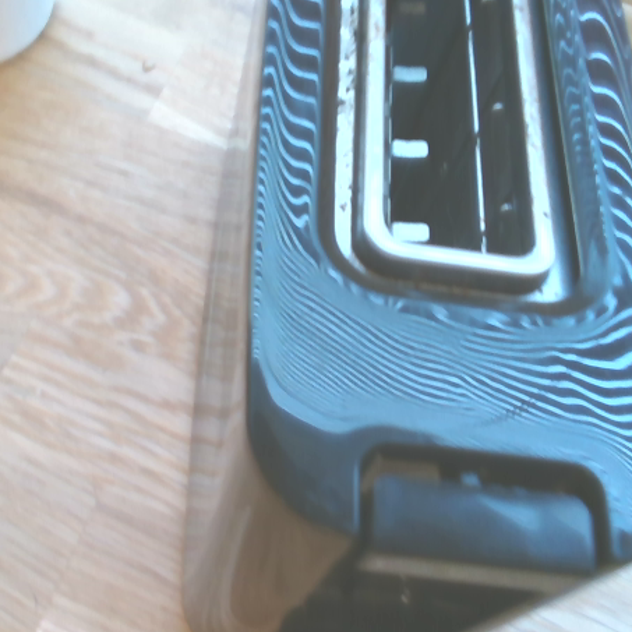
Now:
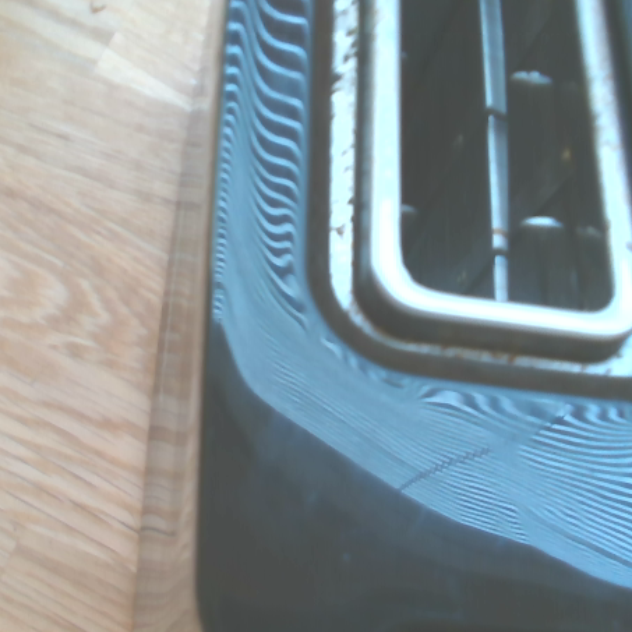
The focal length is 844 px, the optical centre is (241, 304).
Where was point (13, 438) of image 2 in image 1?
[90, 417]
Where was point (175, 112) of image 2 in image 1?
[214, 151]
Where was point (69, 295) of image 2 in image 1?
[131, 300]
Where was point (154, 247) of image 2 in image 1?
[199, 260]
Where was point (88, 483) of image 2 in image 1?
[153, 453]
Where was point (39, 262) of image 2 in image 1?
[107, 275]
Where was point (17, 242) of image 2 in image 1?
[88, 258]
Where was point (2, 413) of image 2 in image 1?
[80, 397]
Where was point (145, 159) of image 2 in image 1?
[191, 190]
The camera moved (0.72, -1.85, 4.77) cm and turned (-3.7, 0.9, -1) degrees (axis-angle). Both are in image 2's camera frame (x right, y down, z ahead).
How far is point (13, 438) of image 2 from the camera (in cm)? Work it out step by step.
In image 1: (90, 417)
Lens distortion: small
With the camera's turn undone = (90, 417) rotated by (3.7, -0.9, 1) degrees = (76, 359)
Shift in y = 359 - 438 = -79 px
Pixels from centre = 359 - 304 = 55 px
Depth = (focal length * move down - pixels from centre * move ahead) / shift = (844 * (-1.85) - 55 * 4.77) / (-79) = (-1561.4 - 262.35) / (-79) = -1823.75 / (-79) = 23.1 cm
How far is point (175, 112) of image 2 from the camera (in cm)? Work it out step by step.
In image 1: (214, 151)
Lens distortion: small
With the camera's turn undone = (214, 151) rotated by (3.7, -0.9, 1) degrees = (203, 93)
Shift in x = 203 - 175 = 28 px
Pixels from centre = 203 - 241 = -38 px
Depth = (focal length * move right - pixels from centre * move ahead) / shift = (844 * 0.72 - (-38) * 4.77) / 28 = (607.68 - (-181.26)) / 28 = 788.94 / 28 = 28.2 cm
